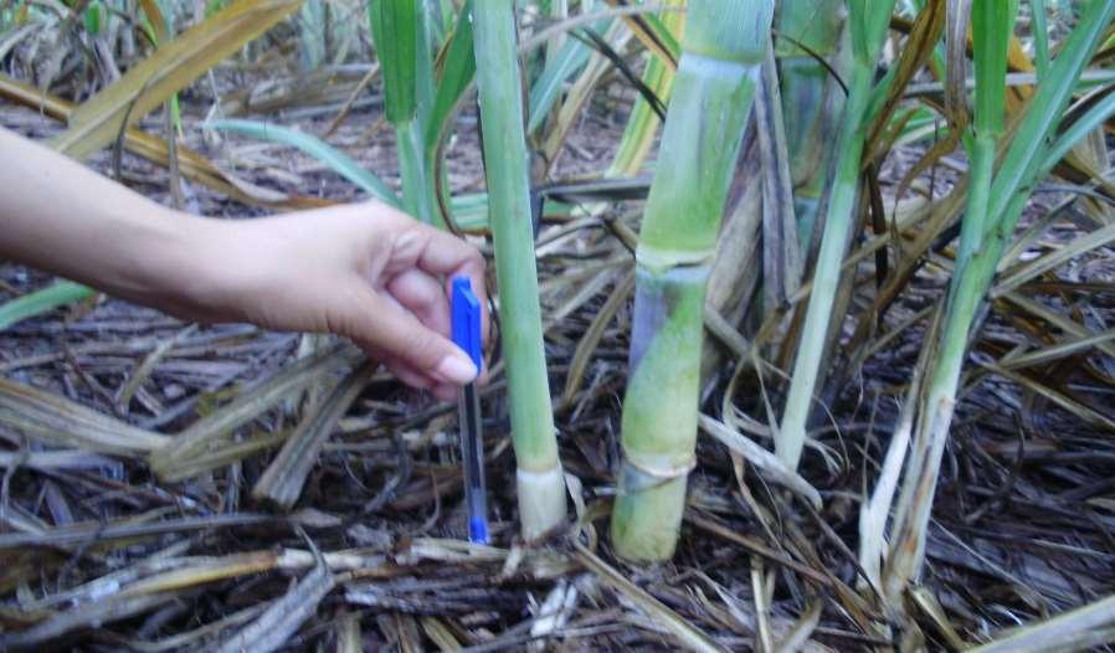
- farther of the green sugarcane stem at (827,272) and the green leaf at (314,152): the green leaf
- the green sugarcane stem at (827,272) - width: 1.5 cm
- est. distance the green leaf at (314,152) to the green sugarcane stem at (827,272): 42.7 cm
